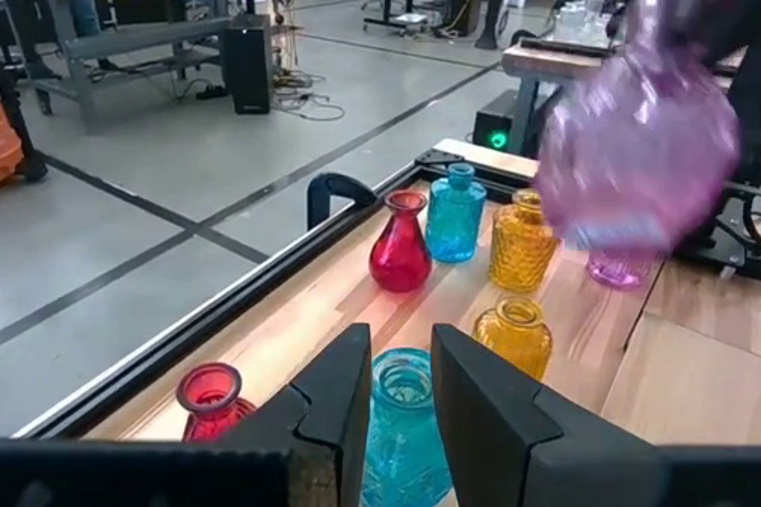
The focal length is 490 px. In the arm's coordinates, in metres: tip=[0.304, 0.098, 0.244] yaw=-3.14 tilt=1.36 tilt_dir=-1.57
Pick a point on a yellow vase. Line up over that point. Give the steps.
Yellow vase: at (512, 331)
Where the gripper would land: below the image
Error right in the image ≈ 0.104 m
Error up in the image ≈ 0.196 m
Image right, in the arm's axes = (cos(yaw), sin(yaw)) = (cos(-3.14), sin(-3.14)) = (-1.000, -0.002)
Image up, in the arm's axes = (-sin(yaw), cos(yaw)) = (0.002, -1.000)
Move = error right × image right + error up × image up = 0.104 × (-1.000, -0.002) + 0.196 × (0.002, -1.000) = (-0.104, -0.196) m
Target = tip + move = (0.304, 0.098) + (-0.104, -0.196) = (0.200, -0.098) m
Length of the move = √((-0.104)² + (-0.196)²) = 0.222 m
Lined up before the move (within 0.02 m)? 0.222 ≥ 0.02, so no
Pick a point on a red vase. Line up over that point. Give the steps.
Red vase: at (400, 264)
Where the gripper would land: below the image
Error right in the image ≈ 0.034 m
Error up in the image ≈ 0.352 m
Image right, in the arm's axes = (cos(yaw), sin(yaw)) = (cos(-3.14), sin(-3.14)) = (-1.000, -0.002)
Image up, in the arm's axes = (-sin(yaw), cos(yaw)) = (0.002, -1.000)
Move = error right × image right + error up × image up = 0.034 × (-1.000, -0.002) + 0.352 × (0.002, -1.000) = (-0.033, -0.352) m
Target = tip + move = (0.304, 0.098) + (-0.033, -0.352) = (0.271, -0.254) m
Length of the move = √((-0.033)² + (-0.352)²) = 0.354 m
Lined up before the move (within 0.02 m)? 0.354 ≥ 0.02, so no
